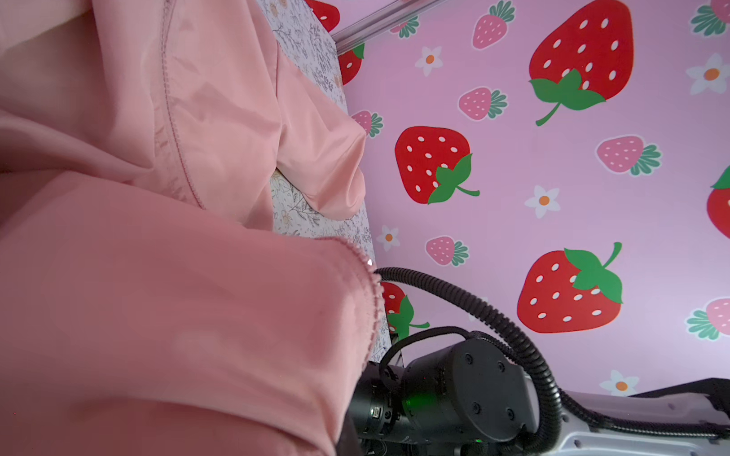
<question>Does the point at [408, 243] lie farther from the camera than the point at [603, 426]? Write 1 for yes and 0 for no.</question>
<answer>1</answer>
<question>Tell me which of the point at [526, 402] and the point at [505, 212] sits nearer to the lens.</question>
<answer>point at [526, 402]</answer>
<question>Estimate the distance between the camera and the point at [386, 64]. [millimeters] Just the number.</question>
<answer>790</answer>
